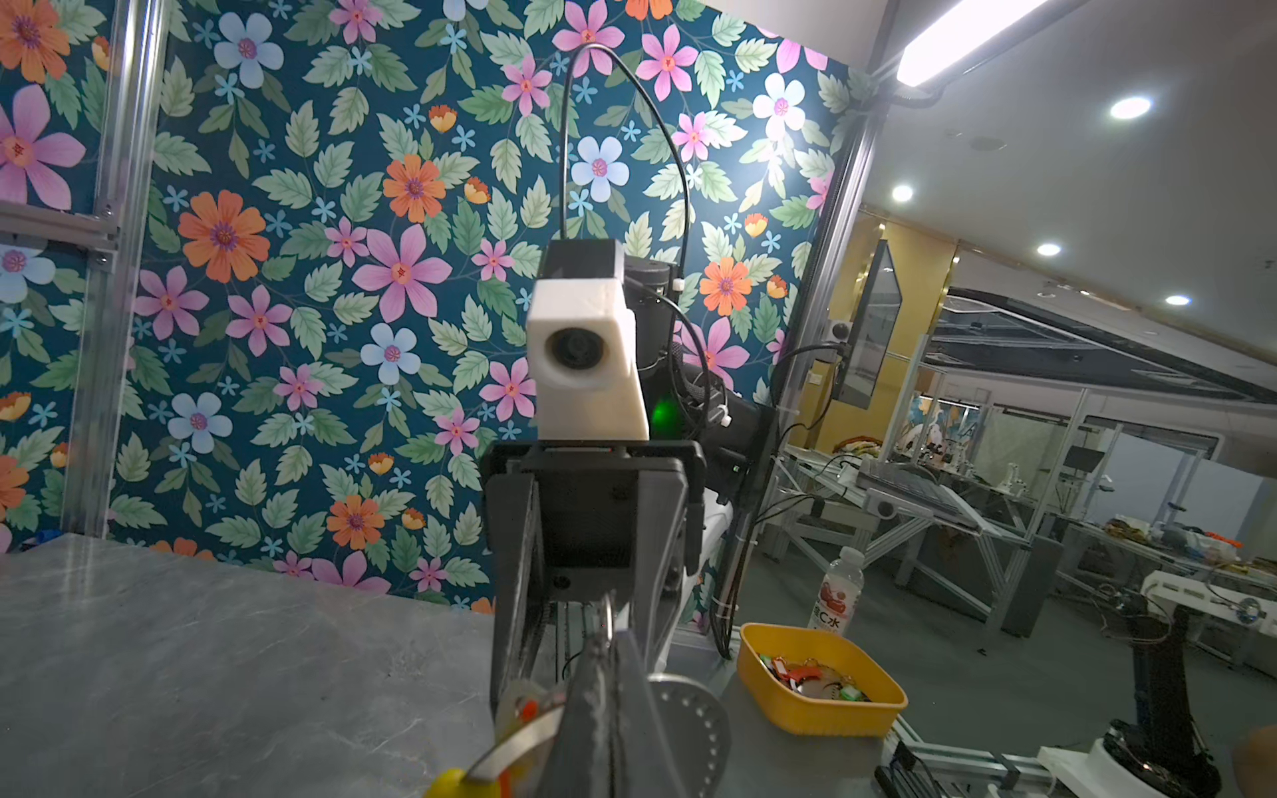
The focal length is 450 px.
In order to be centred horizontally, the bottle seen at 845,577 would have to be shifted to the left.
In this shot, the vertical image direction of the bottle seen at 845,577 with respect to the yellow bin seen at 805,716 is up.
